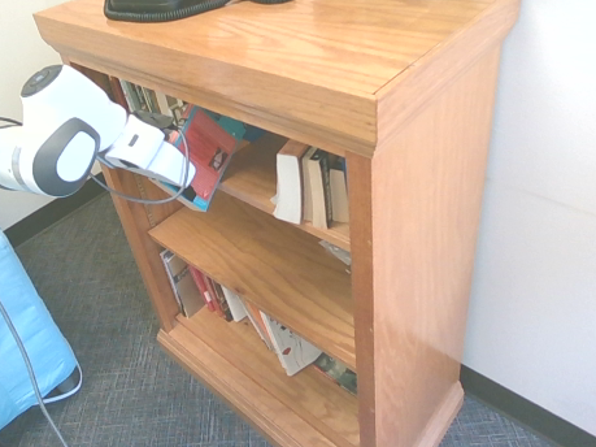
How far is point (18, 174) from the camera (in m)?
0.677
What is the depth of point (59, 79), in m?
0.676
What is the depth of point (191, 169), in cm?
79.2
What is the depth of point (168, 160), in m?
0.762
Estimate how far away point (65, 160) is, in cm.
66.9
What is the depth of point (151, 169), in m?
0.755
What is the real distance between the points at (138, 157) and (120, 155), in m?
0.032
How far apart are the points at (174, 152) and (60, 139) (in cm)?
17.1
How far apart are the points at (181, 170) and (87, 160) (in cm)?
14.5
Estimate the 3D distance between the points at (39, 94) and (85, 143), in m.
0.086
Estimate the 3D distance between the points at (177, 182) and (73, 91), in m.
0.202
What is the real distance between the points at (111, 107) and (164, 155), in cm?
10.4
